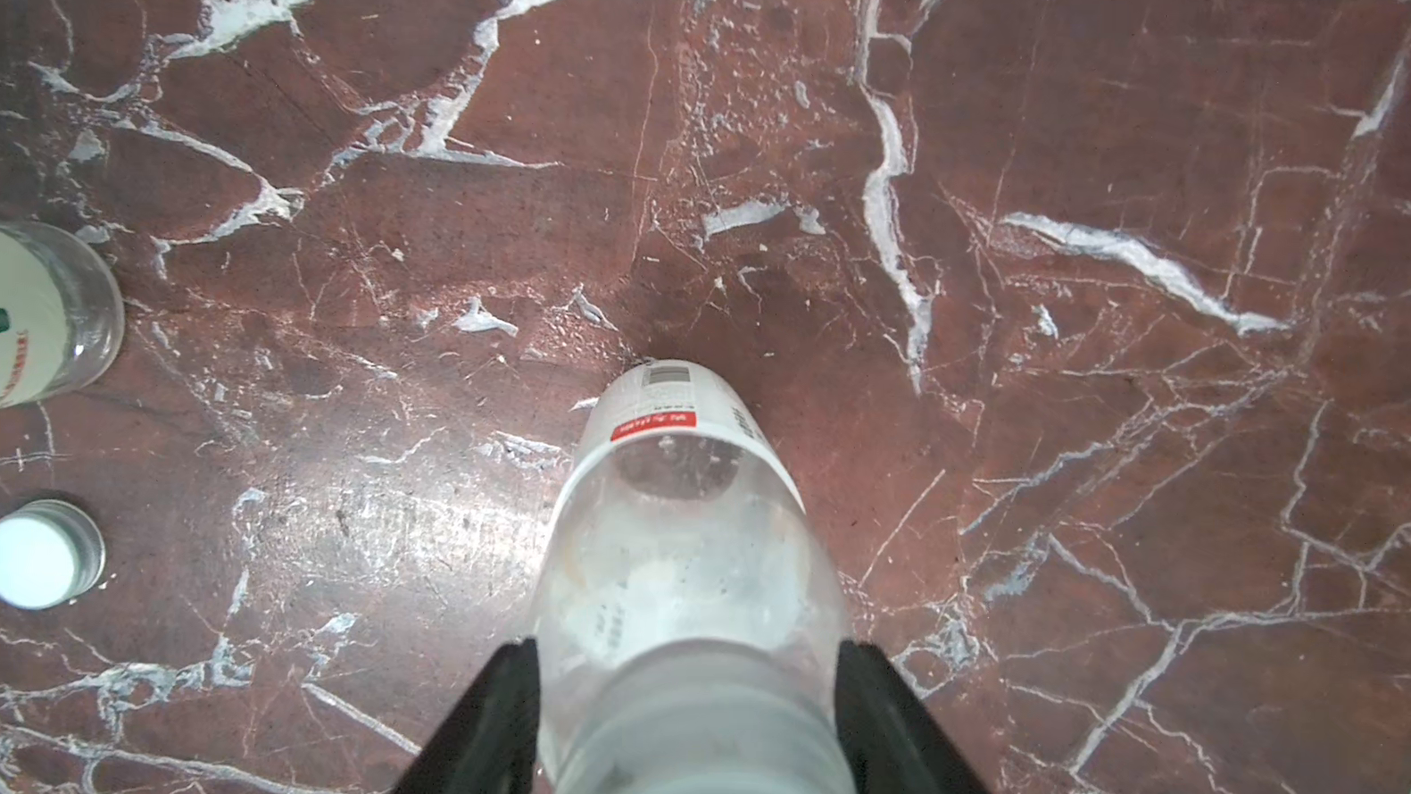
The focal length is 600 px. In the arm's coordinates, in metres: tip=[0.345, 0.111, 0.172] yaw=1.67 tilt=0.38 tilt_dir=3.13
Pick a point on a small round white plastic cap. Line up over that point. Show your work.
Small round white plastic cap: pixel (31, 561)
Going straight down, the gripper lands at: (689, 675)
Offset right in the image ≈ -0.262 m
Offset up in the image ≈ -0.051 m (as if seen from straight overhead; perspective puts the point's pixel above the landing spot)
Image right, in the arm's axes = (cos(yaw), sin(yaw)) = (cos(1.67), sin(1.67)) = (-0.099, 0.995)
Image up, in the arm's axes = (-sin(yaw), cos(yaw)) = (-0.995, -0.099)
Move = offset right × image right + offset up × image up = -0.262 × (-0.099, 0.995) + (-0.051) × (-0.995, -0.099) = (0.077, -0.256) m
Target = tip + move = (0.345, 0.111) + (0.077, -0.256) = (0.422, -0.145) m
Distance to move = √(0.077² + (-0.256)²) = 0.267 m
Lined up already (within 0.02 m)? 0.267 ≥ 0.02, so no
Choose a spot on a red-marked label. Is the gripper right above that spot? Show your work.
Red-marked label: pixel (661, 420)
Going straight down, the gripper lands at: (689, 675)
Offset right in the image ≈ -0.004 m
Offset up in the image ≈ 0.022 m
Image right, in the arm's axes = (cos(yaw), sin(yaw)) = (cos(1.67), sin(1.67)) = (-0.099, 0.995)
Image up, in the arm's axes = (-sin(yaw), cos(yaw)) = (-0.995, -0.099)
Move = offset right × image right + offset up × image up = -0.004 × (-0.099, 0.995) + 0.022 × (-0.995, -0.099) = (-0.021, -0.006) m
Target = tip + move = (0.345, 0.111) + (-0.021, -0.006) = (0.324, 0.105) m
Distance to move = √((-0.021)² + (-0.006)²) = 0.022 m
Lined up (within 0.02 m)? 0.022 ≥ 0.02, so no
